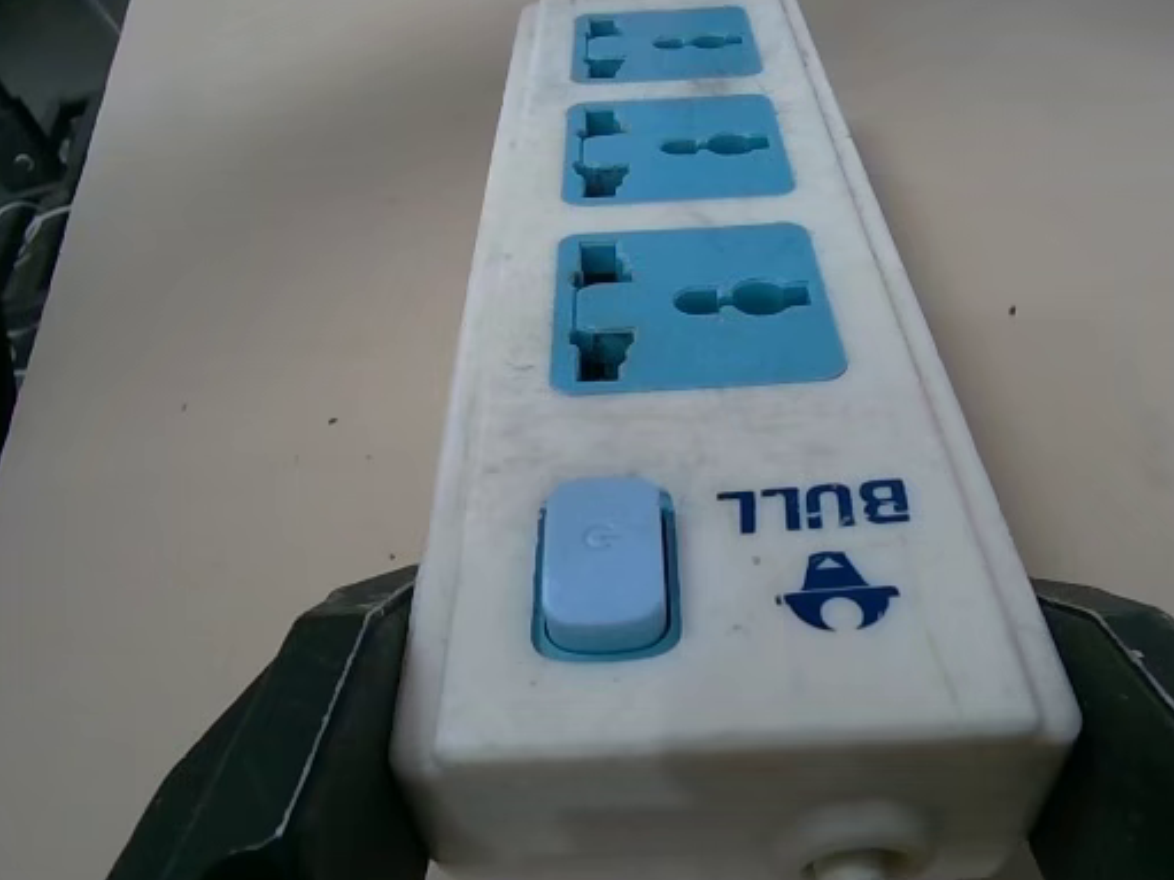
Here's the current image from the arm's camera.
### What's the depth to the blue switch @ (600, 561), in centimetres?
7.7 centimetres

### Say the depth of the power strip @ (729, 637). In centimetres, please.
7.4 centimetres

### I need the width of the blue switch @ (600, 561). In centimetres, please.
1.1 centimetres

